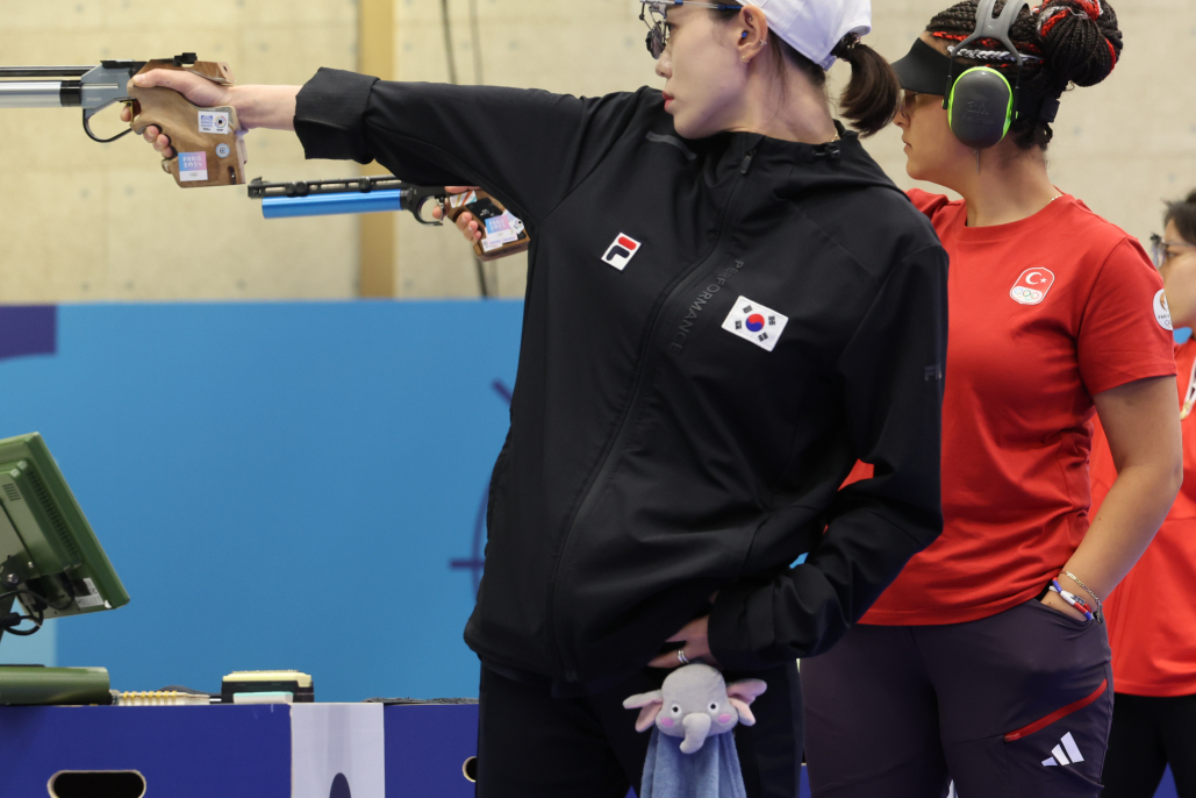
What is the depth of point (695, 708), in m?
7.107
